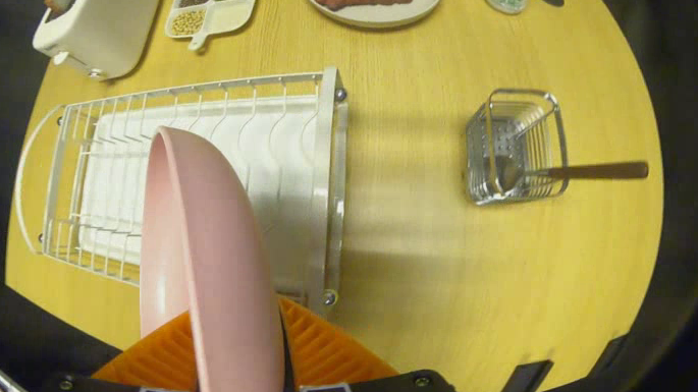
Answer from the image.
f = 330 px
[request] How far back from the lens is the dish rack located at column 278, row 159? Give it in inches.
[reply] 14.5 in
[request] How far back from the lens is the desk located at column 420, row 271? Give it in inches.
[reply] 13.4 in
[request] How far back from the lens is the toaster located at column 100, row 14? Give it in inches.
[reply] 12.1 in
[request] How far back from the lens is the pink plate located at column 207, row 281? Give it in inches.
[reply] 3.2 in
